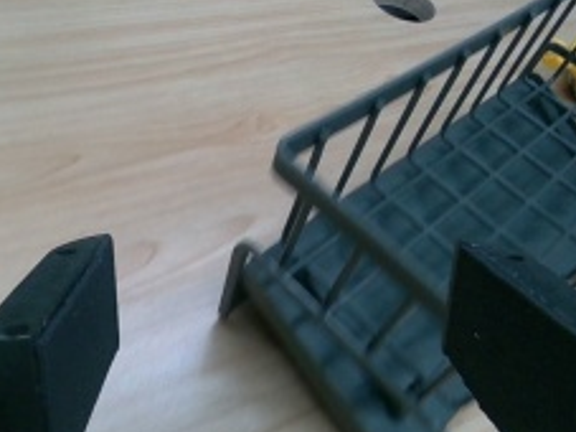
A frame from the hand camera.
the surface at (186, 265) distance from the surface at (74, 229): 5.4 centimeters
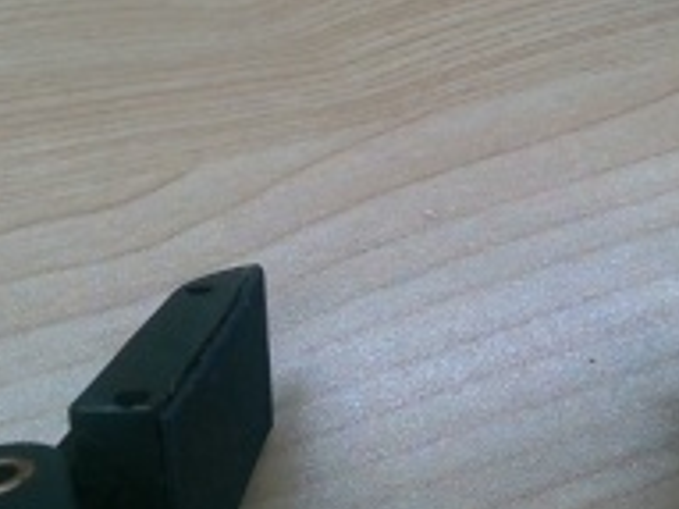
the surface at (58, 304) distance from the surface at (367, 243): 4.9 centimeters
